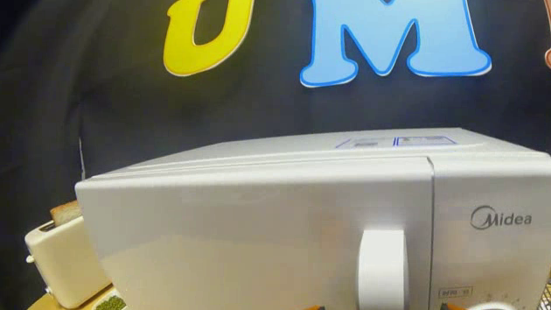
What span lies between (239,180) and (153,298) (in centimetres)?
18.0

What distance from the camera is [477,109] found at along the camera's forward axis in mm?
405

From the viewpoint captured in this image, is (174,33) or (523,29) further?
(174,33)

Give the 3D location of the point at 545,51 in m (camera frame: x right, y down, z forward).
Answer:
(0.446, -0.255, 0.318)

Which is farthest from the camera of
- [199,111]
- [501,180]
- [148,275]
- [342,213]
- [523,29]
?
[199,111]

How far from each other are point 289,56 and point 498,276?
1.825ft

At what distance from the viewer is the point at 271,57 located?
1.885ft

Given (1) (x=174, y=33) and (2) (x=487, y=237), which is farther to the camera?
(1) (x=174, y=33)

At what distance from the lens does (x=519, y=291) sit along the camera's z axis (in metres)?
0.093

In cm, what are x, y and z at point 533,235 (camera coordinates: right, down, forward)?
(11.9, 4.1, 8.9)

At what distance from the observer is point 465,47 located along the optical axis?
397 mm

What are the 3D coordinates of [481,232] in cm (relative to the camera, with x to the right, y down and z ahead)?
(9.2, 4.0, 10.1)

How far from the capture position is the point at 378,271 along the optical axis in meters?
0.102

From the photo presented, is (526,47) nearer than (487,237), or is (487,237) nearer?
(487,237)

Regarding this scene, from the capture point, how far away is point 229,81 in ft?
2.036

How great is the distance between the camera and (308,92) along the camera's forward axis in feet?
1.799

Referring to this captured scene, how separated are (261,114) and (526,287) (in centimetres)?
55.8

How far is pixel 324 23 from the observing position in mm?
515

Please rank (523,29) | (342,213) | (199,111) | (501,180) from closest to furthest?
(501,180) → (342,213) → (523,29) → (199,111)

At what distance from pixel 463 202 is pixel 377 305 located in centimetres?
6.5

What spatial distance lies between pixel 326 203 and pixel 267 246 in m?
0.047

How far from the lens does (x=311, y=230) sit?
138 millimetres

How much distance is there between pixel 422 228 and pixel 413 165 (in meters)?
0.034
